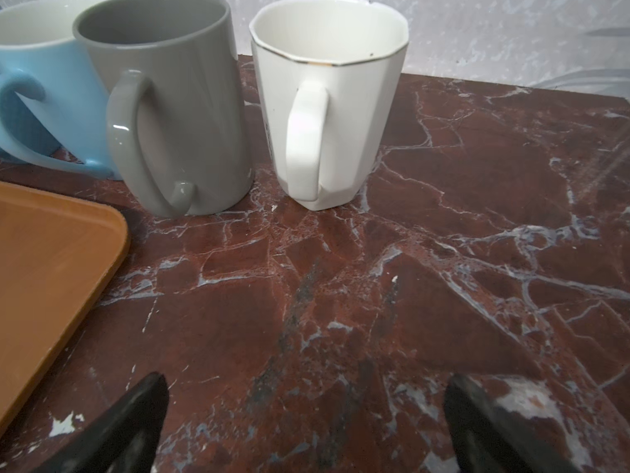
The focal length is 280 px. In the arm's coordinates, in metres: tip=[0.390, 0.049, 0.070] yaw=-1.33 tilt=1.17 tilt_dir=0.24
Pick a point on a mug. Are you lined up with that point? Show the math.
Mug: pixel (330, 43)
Going straight down, the gripper lands at: (299, 417)
Offset right in the image ~ 0.023 m
Offset up in the image ~ 0.184 m
Image right, in the arm's axes = (cos(yaw), sin(yaw)) = (cos(-1.33), sin(-1.33)) = (0.238, -0.971)
Image up, in the arm's axes = (-sin(yaw), cos(yaw)) = (0.971, 0.238)
Move = offset right * image right + offset up * image up = 0.023 * (0.238, -0.971) + 0.184 * (0.971, 0.238) = (0.184, 0.021) m
New position = tip + move = (0.390, 0.049) + (0.184, 0.021) = (0.574, 0.070) m
Distance to move = sqrt(0.184**2 + 0.021**2) = 0.185 m
Lined up (within 0.02 m)? 0.185 >= 0.02, so no
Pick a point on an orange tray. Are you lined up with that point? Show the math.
Orange tray: pixel (19, 253)
Going straight down, the gripper lands at: (299, 417)
Offset right in the image ~ -0.192 m
Offset up in the image ~ 0.093 m
Image right, in the arm's axes = (cos(yaw), sin(yaw)) = (cos(-1.33), sin(-1.33)) = (0.238, -0.971)
Image up, in the arm's axes = (-sin(yaw), cos(yaw)) = (0.971, 0.238)
Move = offset right * image right + offset up * image up = -0.192 * (0.238, -0.971) + 0.093 * (0.971, 0.238) = (0.045, 0.209) m
New position = tip + move = (0.390, 0.049) + (0.045, 0.209) = (0.435, 0.258) m
Distance to move = sqrt(0.045**2 + 0.209**2) = 0.214 m
Lined up (within 0.02 m)? 0.214 >= 0.02, so no
